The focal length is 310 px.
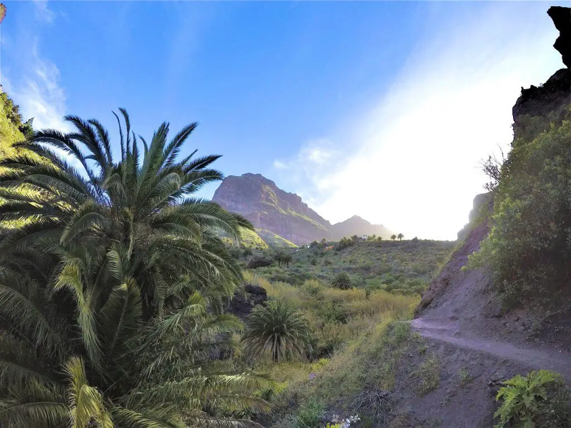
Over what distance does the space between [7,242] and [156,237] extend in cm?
349

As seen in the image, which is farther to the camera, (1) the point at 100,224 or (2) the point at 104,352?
(1) the point at 100,224

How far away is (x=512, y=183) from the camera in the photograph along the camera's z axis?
25.9 ft

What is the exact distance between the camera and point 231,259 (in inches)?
404

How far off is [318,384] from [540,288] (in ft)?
20.9

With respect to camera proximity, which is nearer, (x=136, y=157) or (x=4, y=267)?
(x=4, y=267)

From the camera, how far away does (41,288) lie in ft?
24.7

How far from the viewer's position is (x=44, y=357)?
21.8ft

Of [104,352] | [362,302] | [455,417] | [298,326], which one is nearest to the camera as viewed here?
[455,417]

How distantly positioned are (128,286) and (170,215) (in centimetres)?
256

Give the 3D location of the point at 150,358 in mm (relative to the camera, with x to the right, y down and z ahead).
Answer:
(-3201, 3426, 7242)

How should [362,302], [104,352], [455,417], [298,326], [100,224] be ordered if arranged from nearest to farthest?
1. [455,417]
2. [104,352]
3. [100,224]
4. [298,326]
5. [362,302]

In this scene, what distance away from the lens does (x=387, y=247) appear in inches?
1815

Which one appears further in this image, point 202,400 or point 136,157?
point 136,157

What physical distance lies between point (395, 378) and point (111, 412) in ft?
20.9

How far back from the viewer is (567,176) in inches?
247

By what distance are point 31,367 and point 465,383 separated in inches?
334

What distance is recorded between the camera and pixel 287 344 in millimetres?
15250

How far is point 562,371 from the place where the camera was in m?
5.06

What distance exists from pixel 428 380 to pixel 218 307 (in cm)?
736

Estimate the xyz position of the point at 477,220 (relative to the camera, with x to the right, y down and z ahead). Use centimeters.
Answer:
(765, 28, 1221)

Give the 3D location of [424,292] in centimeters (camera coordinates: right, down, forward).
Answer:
(627, 354, 1384)

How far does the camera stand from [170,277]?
33.4ft
